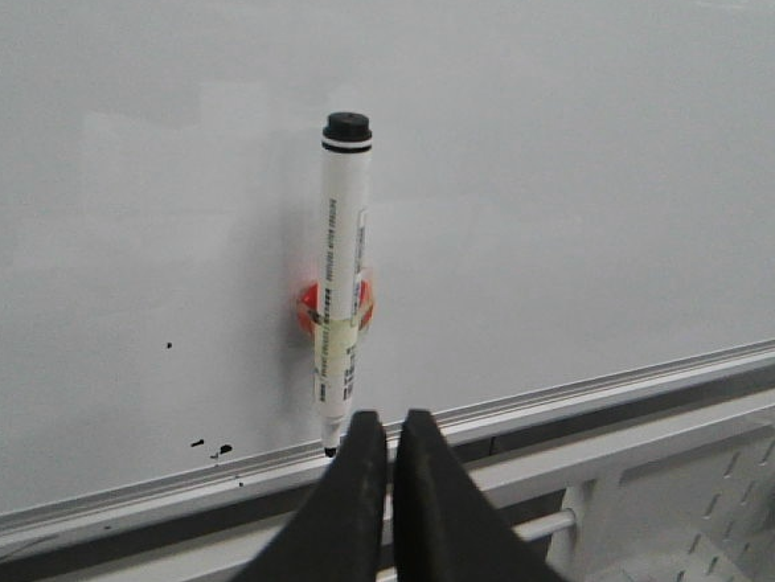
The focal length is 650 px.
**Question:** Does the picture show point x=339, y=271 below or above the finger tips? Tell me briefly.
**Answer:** Point x=339, y=271 appears above the finger tips in the picture.

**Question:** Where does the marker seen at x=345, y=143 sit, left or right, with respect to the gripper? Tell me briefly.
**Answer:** Easy: left.

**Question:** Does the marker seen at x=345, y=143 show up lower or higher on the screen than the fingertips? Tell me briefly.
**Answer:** The marker seen at x=345, y=143 is higher in the photo.

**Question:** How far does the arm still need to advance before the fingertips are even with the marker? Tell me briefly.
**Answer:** Roughly 9.8 cm ahead of the tips.

